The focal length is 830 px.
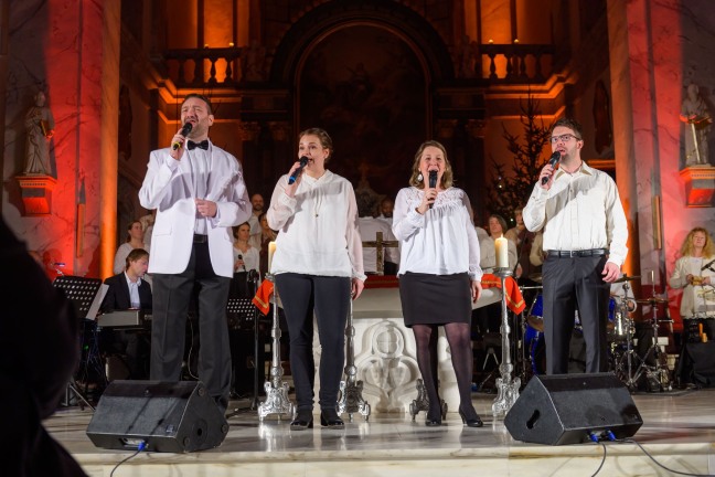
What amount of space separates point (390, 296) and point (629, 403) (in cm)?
284

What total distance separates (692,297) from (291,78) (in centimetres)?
966

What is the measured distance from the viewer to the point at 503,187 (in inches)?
542

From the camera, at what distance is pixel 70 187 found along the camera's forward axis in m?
9.83

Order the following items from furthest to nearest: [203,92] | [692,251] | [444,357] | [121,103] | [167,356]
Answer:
[203,92], [121,103], [692,251], [444,357], [167,356]

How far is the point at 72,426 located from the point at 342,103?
41.5 feet

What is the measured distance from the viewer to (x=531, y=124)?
14.5 m

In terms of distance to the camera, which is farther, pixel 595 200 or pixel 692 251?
pixel 692 251

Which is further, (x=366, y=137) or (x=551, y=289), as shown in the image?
(x=366, y=137)

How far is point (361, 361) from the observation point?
6.21 metres

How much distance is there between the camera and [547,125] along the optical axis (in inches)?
671

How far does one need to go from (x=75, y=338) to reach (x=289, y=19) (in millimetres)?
16830

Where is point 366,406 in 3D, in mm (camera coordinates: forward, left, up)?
(5473, -62, -1115)

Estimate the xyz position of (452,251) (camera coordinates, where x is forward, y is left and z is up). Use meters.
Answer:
(4.79, -0.55, -0.07)

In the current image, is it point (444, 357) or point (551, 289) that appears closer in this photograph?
point (551, 289)

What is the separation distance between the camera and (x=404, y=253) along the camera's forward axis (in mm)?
4859

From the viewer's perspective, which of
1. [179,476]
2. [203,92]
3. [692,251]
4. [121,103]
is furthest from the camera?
[203,92]

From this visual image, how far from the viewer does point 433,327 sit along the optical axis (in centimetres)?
491

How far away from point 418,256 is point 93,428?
202 cm

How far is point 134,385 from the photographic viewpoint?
3.74 m

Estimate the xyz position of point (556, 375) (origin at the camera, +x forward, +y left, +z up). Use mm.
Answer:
(3740, -902, -622)

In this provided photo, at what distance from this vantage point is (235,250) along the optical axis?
9.08 metres

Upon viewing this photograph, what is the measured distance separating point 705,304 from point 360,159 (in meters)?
8.75
